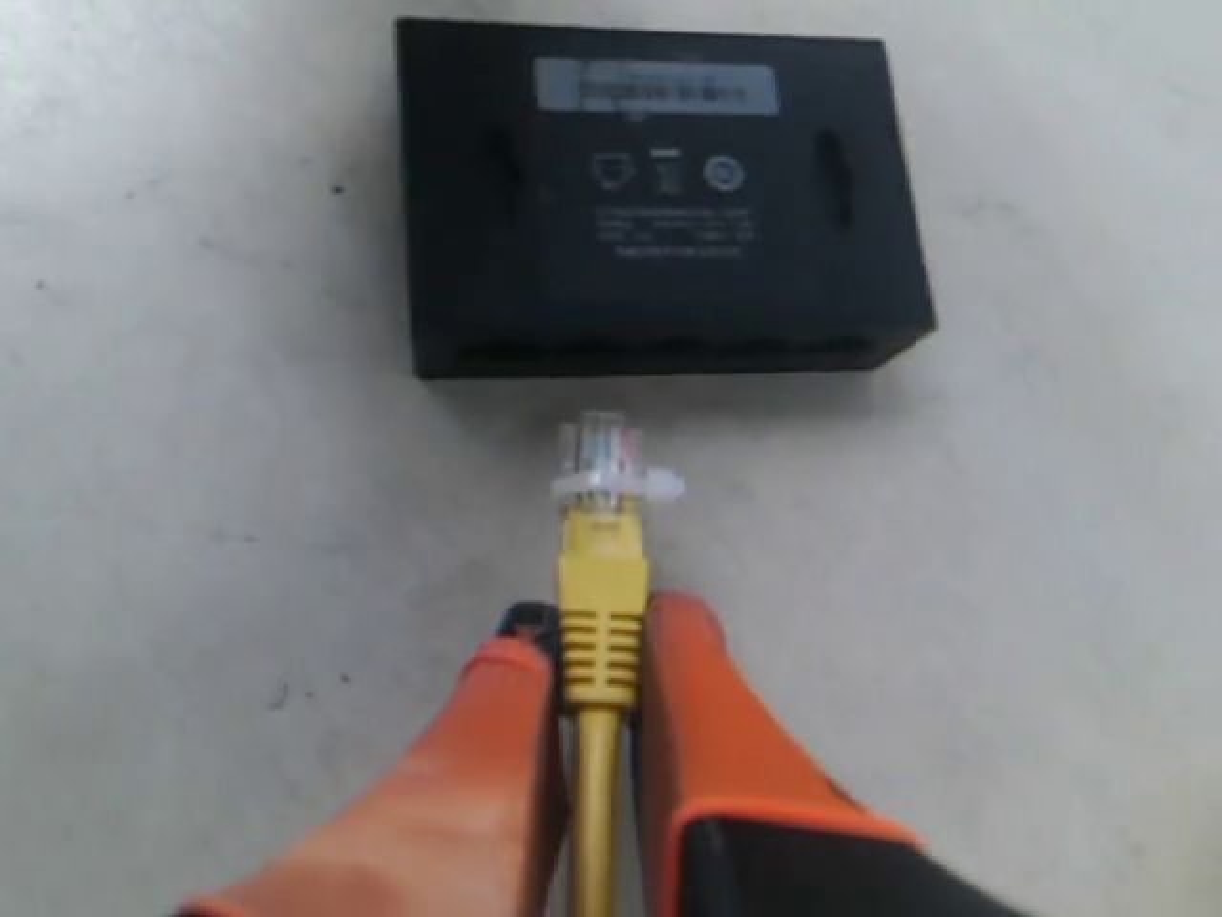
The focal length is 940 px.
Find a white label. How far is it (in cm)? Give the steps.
Pixel: (638, 86)
Opposite edges: (535, 84), (777, 90)
Size in pixels = √((777 - 535)² + (90 - 84)²) = 242 px
Real size ≈ 4.0 cm
Depth = focal length · real size / size in pixels = 940 · 4.0 / 242 = 15.5 cm
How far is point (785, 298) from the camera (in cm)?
14.6
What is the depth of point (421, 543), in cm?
14.8
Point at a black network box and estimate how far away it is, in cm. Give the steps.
Pixel: (638, 201)
Opposite edges: (406, 199), (910, 189)
Size in pixels = √((910 - 406)² + (199 - 189)²) = 504 px
Real size ≈ 8.0 cm
Depth = focal length · real size / size in pixels = 940 · 8.0 / 504 = 14.9 cm
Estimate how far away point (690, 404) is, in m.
0.162
